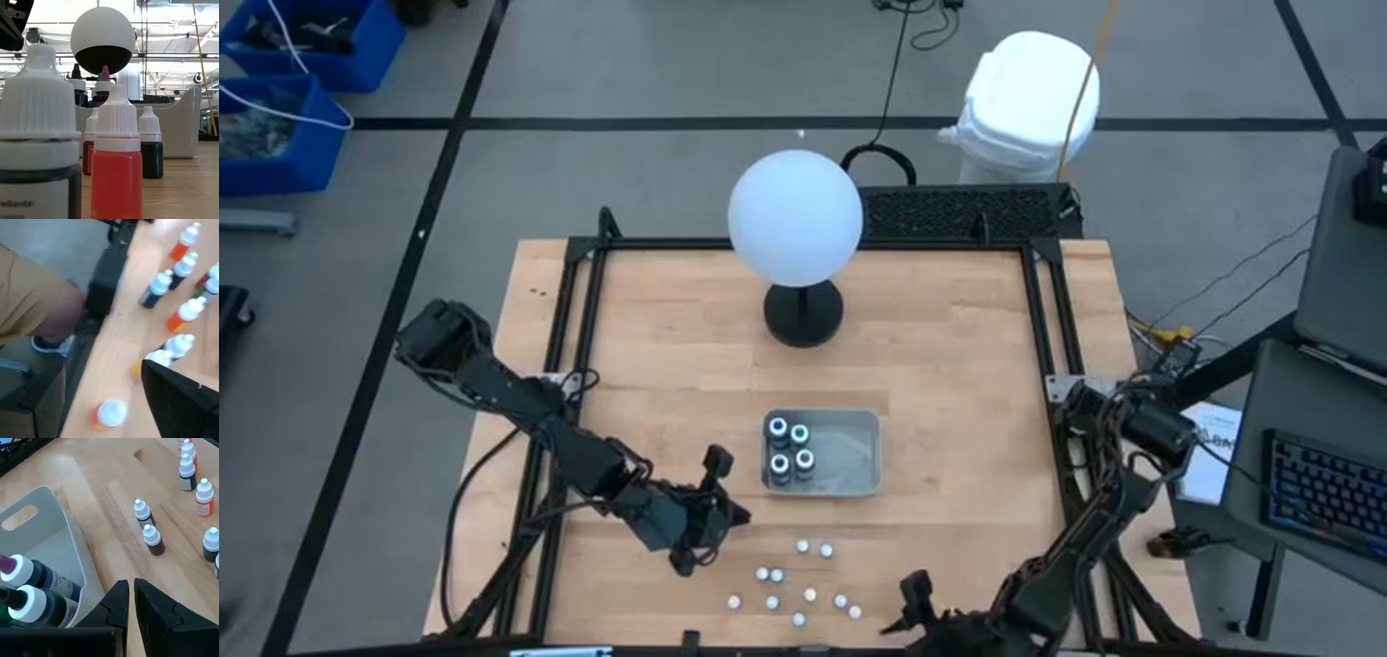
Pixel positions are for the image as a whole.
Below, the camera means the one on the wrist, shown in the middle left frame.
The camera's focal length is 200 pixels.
Which one, up or down in the camera frame, makes the tool point straight at the orange bottle at pixel <110, 413>? Reply in plain English.
Down, in the camera frame.
how much further forward from fingertips to the orange bottle at pixel <110, 413>
Reply in plain English.
Estimated 9 mm.
Give me the side offset to the orange bottle at pixel <110, 413>, measured from the fingertips. Reply in plain English.
That's 6 mm right.
